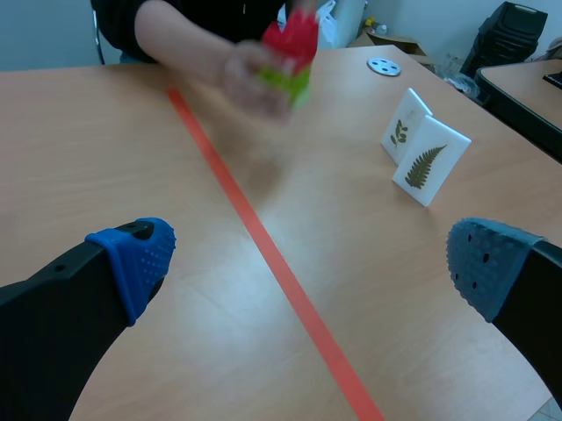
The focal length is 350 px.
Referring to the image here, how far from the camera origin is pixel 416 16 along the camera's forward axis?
83.78 inches

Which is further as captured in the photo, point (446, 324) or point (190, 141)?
point (190, 141)

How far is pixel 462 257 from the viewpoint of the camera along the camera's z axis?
0.327ft

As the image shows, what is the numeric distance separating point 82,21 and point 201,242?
0.871 m

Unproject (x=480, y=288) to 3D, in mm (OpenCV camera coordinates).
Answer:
(54, 19, 93)

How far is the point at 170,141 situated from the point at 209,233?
0.535 feet

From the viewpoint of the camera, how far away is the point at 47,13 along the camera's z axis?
0.849 meters

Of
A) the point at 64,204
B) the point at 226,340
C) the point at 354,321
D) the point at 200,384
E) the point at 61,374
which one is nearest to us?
the point at 61,374

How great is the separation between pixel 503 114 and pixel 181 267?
798mm

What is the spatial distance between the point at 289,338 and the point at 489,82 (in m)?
0.793

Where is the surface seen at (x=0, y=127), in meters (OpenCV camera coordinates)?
(-0.353, -0.113, 0.426)

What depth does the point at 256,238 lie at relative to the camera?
387mm

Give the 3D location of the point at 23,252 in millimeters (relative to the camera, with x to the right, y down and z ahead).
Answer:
(-251, 33, 328)

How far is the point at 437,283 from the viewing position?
39.2 centimetres

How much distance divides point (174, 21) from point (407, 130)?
0.370 m

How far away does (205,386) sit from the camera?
0.282m

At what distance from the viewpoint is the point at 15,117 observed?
1.449 feet

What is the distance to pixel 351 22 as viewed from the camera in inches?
74.96

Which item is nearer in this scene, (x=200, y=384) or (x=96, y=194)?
(x=200, y=384)

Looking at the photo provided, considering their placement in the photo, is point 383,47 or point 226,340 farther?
point 383,47

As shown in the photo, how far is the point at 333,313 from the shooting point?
345 millimetres

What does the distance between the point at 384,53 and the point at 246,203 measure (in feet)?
1.938

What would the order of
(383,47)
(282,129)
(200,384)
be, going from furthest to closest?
(383,47), (282,129), (200,384)
